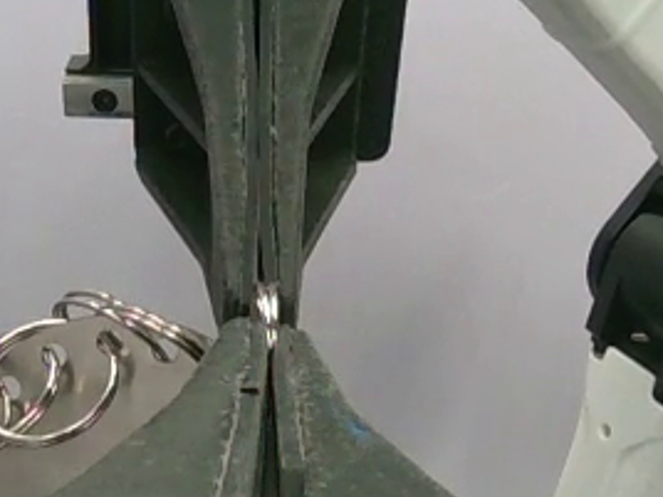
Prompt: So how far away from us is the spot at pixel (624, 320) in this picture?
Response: Approximately 45.0 cm.

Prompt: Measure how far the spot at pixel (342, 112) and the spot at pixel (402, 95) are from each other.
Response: Looks like 49.9 cm.

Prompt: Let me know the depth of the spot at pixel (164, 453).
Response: 9.2 cm, roughly.

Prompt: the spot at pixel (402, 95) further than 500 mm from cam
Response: Yes.

